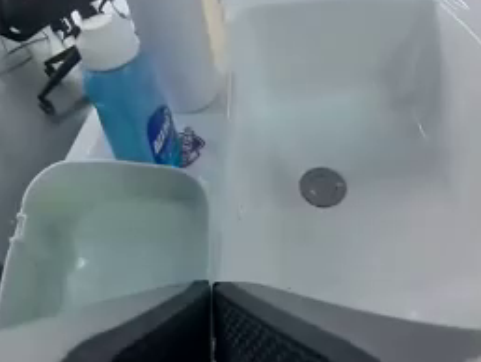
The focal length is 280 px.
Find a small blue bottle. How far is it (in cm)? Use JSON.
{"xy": [120, 81], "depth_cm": 12.5}
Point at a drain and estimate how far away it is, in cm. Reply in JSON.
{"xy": [323, 187], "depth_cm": 33.6}
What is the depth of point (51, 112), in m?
1.246
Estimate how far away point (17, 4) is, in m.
0.908
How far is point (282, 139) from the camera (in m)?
0.391
